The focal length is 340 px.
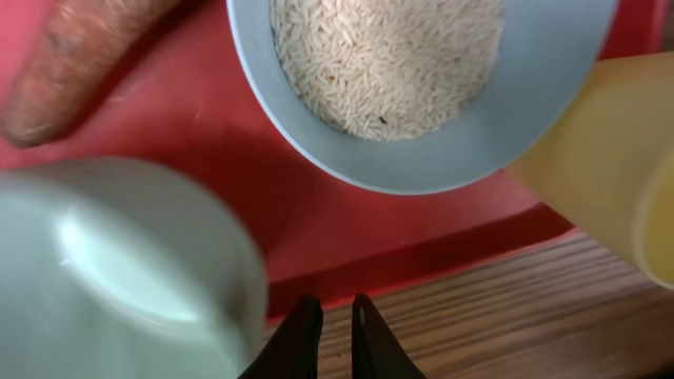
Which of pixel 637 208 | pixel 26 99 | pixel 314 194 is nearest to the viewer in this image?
pixel 637 208

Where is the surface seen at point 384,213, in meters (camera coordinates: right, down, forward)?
(0.024, 0.011, 0.174)

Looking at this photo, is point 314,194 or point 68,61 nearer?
point 68,61

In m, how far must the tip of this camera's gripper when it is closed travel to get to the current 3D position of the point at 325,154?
0.05

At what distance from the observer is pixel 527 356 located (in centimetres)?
24.2

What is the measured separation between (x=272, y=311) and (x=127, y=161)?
3.64 inches

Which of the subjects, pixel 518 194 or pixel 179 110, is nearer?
pixel 179 110

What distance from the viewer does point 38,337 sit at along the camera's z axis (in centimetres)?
11.1

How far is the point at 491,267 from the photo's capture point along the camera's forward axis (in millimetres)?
204

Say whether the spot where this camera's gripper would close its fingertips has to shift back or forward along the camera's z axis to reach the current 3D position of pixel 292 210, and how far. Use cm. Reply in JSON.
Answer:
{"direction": "forward", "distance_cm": 6.8}

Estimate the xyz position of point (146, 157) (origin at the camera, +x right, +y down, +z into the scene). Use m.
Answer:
(-0.080, -0.014, 0.142)

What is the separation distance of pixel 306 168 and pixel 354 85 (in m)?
0.04

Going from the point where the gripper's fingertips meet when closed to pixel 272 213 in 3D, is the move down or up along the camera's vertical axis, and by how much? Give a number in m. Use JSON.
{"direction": "up", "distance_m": 0.023}

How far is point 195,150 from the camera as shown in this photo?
0.14 meters

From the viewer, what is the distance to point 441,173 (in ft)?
0.42

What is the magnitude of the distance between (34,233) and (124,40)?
0.224 ft

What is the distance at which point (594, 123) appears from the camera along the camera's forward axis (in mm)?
108

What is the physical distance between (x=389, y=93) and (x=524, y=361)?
0.738ft

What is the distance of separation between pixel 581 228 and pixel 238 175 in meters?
0.14

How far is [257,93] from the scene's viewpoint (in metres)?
0.10

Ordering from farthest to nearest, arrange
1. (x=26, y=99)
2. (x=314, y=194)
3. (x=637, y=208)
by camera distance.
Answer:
(x=314, y=194) → (x=26, y=99) → (x=637, y=208)

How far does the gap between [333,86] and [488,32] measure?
6.9cm

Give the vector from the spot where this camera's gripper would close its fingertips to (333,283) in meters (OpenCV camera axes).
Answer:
(-0.001, 0.014, 0.079)

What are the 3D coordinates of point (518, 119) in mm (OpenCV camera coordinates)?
(70, -28, 132)

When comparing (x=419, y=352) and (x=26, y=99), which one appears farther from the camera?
(x=419, y=352)

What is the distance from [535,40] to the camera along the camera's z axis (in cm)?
12.8

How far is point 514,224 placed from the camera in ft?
0.61
